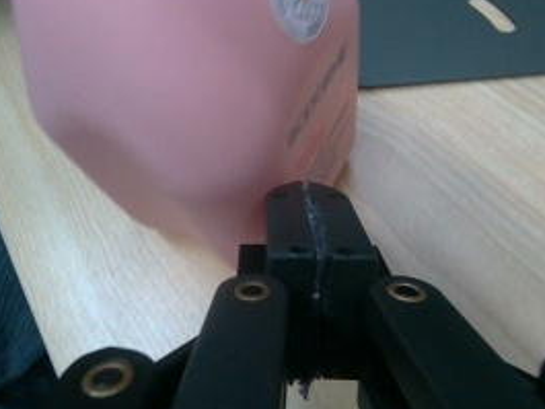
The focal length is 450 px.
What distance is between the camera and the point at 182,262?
153 millimetres

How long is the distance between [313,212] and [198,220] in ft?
0.080

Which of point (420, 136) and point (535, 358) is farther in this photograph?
point (420, 136)

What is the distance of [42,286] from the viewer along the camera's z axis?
0.157 m

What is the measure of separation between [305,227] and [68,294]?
4.19 inches

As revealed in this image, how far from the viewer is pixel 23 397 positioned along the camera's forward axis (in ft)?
0.514

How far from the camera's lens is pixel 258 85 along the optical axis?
91mm

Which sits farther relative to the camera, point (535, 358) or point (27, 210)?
point (27, 210)

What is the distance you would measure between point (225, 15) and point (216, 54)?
0.012 meters

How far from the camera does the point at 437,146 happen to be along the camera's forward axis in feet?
0.520

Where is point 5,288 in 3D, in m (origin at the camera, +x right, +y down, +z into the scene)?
(-0.116, 0.036, 0.189)

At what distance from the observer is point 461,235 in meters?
0.142

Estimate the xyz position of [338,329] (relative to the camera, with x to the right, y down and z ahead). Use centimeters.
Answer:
(1.2, 2.2, 8.0)

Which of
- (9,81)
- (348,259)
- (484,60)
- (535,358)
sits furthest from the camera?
(9,81)

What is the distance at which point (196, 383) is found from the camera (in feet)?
0.177

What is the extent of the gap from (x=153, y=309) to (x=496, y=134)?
132mm

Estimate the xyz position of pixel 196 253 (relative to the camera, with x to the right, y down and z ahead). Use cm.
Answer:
(-2.6, 1.7, 15.4)

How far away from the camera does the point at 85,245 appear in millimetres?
162

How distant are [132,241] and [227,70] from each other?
0.089 meters

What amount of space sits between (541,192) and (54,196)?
0.576ft

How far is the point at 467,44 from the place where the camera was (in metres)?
0.176

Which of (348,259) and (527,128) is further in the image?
(527,128)

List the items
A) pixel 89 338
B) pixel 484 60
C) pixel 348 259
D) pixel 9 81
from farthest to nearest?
pixel 9 81 → pixel 484 60 → pixel 89 338 → pixel 348 259
